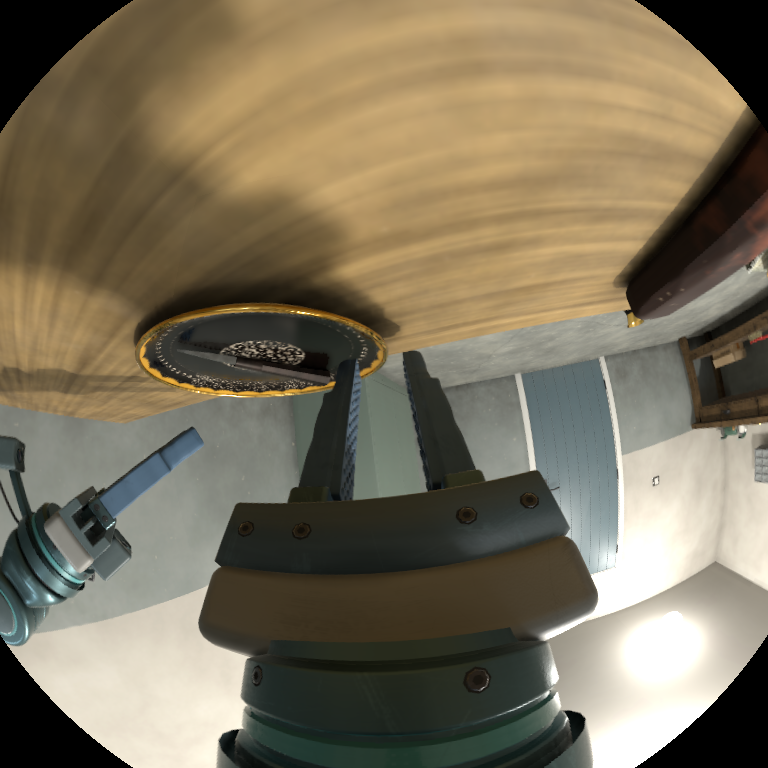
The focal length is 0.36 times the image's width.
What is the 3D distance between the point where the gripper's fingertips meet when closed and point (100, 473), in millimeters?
890

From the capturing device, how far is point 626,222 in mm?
70

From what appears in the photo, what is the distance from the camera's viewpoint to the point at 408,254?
9.9 cm

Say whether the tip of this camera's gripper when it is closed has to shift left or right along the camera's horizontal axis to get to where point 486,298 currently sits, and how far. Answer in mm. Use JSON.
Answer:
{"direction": "right", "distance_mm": 58}

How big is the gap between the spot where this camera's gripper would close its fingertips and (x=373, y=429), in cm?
118.8

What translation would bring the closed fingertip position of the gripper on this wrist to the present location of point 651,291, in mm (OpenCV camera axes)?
(144, -39, -76)

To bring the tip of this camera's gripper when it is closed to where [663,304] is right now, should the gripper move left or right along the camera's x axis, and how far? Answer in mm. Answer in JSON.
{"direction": "right", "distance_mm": 151}

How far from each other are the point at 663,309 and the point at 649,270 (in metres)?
0.025

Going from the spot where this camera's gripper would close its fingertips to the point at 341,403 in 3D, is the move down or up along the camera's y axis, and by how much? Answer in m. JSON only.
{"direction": "down", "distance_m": 0.019}

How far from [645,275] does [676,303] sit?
0.080 feet

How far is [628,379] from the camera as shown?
1.799m

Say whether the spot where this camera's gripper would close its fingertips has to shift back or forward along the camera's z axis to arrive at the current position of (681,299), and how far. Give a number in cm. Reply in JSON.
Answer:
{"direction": "back", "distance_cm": 8.9}

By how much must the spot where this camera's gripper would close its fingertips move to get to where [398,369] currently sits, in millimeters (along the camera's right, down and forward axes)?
(85, -73, 1419)

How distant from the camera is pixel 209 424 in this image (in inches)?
36.07

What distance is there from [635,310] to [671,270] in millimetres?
43

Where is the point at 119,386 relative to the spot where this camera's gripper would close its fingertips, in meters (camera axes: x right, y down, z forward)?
(-0.259, 0.013, 0.016)

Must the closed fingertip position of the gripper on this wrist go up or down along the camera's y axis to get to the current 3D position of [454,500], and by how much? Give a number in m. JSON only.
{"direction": "down", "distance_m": 0.036}

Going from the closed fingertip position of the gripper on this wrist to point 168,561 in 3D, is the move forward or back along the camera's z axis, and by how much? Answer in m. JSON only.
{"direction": "forward", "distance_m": 0.403}

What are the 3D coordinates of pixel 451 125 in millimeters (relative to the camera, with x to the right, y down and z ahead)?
(16, -63, 45)

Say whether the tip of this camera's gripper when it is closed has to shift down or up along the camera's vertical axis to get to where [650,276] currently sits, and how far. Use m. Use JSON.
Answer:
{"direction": "up", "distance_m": 0.047}
